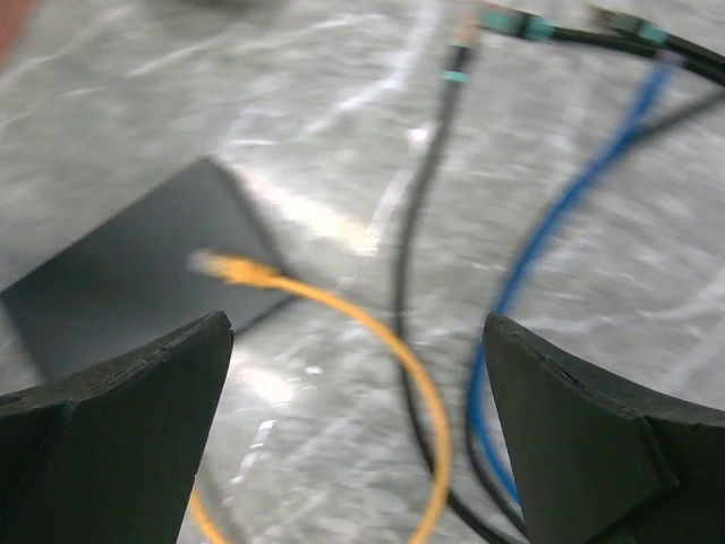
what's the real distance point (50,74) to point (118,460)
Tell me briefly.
The vector from point (50,74) to point (118,460) has a length of 0.321 meters.
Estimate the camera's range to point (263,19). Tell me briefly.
The z-distance from the camera to point (263,19) is 0.292 meters.
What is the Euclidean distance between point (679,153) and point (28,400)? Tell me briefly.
In the real scene, point (679,153) and point (28,400) are separated by 0.328 meters, point to point.
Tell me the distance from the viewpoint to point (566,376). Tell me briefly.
From where the picture was taken, point (566,376) is about 0.091 meters away.
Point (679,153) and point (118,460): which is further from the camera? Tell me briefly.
Out of point (679,153) and point (118,460), the one further from the camera is point (679,153).
